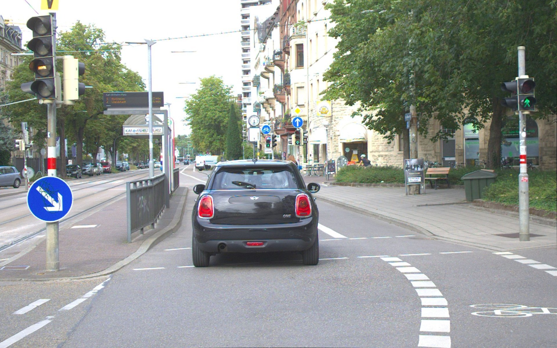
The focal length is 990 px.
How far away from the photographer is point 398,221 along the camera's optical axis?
78.6 ft

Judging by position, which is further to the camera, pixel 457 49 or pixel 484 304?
pixel 457 49

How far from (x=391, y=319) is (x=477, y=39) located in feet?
55.7

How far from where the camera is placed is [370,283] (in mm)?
11590

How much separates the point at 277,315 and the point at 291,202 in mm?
3474

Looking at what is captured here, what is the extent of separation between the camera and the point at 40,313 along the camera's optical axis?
9.66 meters

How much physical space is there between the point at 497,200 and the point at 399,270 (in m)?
12.7

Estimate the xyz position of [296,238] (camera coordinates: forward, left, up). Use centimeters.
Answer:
(1246, -24, -85)

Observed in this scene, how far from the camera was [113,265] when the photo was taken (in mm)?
13652

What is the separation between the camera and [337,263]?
13.8 meters

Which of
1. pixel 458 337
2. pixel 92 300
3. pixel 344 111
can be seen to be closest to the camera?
pixel 458 337

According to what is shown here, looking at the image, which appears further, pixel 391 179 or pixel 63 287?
pixel 391 179

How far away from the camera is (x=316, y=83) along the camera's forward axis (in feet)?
262

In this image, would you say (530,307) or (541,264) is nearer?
(530,307)

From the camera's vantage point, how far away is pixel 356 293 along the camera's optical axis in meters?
10.8

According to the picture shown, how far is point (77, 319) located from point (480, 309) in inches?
152

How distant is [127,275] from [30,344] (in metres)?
4.54

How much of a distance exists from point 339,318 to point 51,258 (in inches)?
265

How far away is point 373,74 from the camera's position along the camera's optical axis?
42.1 metres

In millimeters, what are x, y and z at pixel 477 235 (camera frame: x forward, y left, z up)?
(19158, -3867, -1250)

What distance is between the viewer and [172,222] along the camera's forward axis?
2118cm

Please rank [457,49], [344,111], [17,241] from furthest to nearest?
[344,111] → [457,49] → [17,241]

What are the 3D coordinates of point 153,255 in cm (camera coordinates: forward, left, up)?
(1546, 191, -131)
